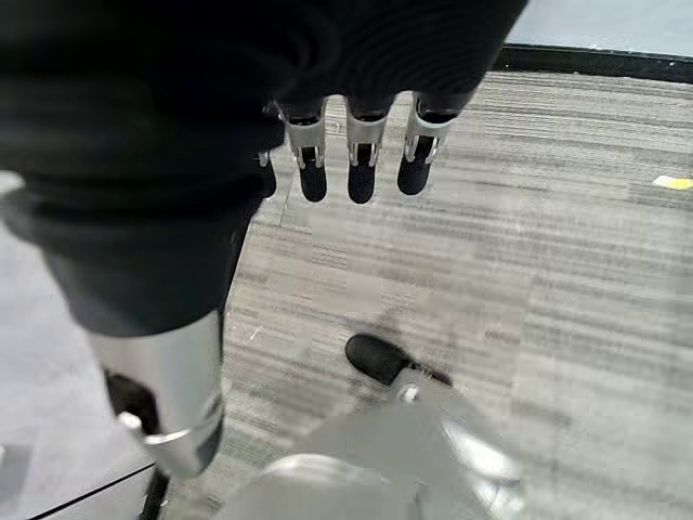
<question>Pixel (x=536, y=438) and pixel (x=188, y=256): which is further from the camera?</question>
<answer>pixel (x=536, y=438)</answer>
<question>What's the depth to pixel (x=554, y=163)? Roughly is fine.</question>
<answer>594 millimetres</answer>
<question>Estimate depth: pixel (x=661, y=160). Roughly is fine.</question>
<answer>553 millimetres</answer>
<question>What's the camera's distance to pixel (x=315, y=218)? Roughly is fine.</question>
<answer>690 millimetres</answer>
